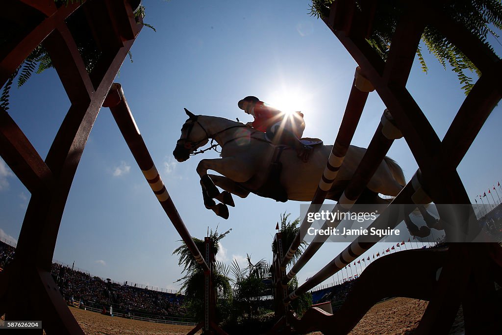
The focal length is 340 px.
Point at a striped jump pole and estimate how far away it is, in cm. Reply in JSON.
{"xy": [336, 153], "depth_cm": 267.7}
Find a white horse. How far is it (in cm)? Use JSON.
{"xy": [257, 167], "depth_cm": 362.9}
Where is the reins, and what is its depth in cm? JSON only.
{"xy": [217, 133], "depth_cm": 403.9}
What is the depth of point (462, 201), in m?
1.498
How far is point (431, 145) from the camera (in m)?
1.618
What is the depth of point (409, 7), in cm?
181.2
